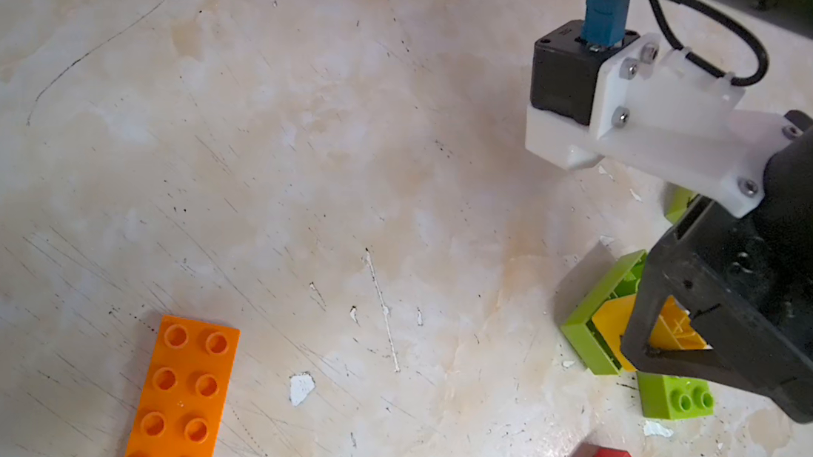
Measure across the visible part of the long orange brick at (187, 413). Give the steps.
Actual size ≈ 3.1 cm
Edges: (139, 402), (220, 421)
Apparent size = √((220 − 139)² + (421 − 402)²) = 83 px
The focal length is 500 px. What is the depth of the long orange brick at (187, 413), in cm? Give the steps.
Distance = focal length × actual size ÷ apparent size = 500 × 3.1 ÷ 83 = 18.7 cm
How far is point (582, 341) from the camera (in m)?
0.267
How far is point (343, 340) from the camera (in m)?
0.236
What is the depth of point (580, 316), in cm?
27.0
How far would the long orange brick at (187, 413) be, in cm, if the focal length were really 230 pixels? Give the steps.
Distance = focal length × actual size ÷ apparent size = 230 × 3.1 ÷ 83 = 8.6 cm
